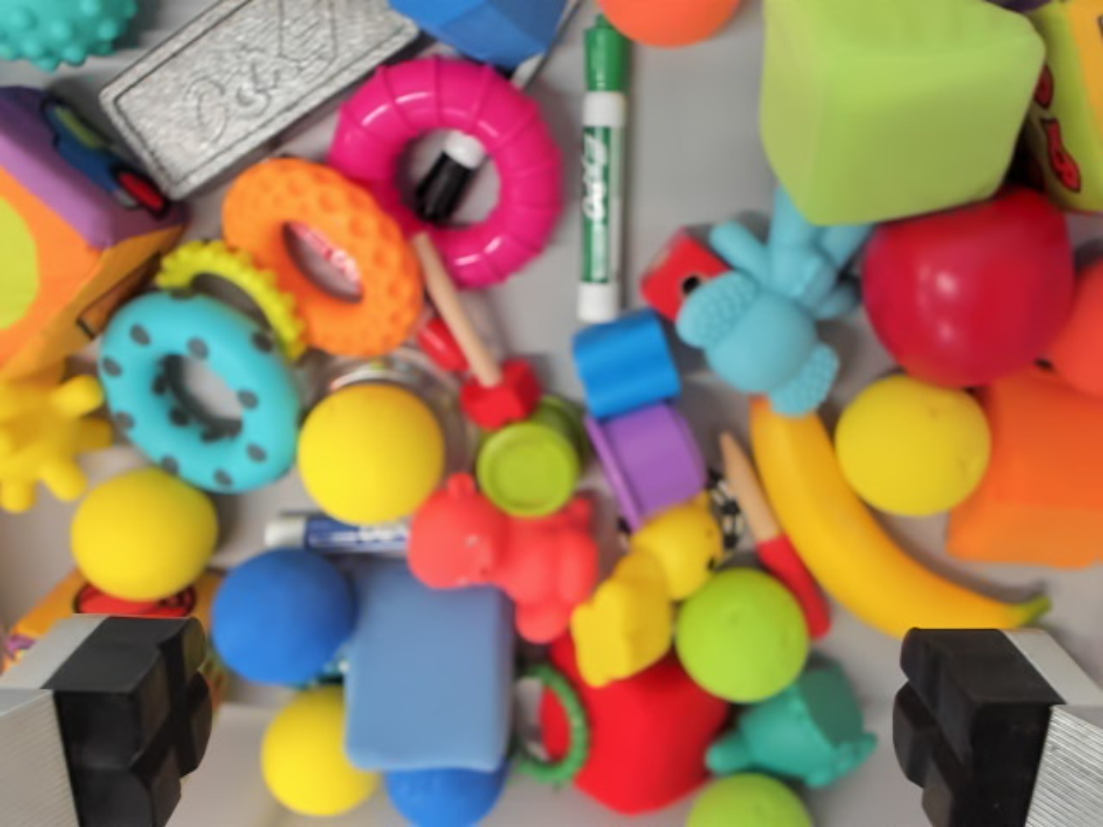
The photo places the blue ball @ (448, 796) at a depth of 0.416 metres.
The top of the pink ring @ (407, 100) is 0.041 metres above the table.
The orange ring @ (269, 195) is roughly 0.088 metres across.
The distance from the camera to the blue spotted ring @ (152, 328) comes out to 0.361 metres.
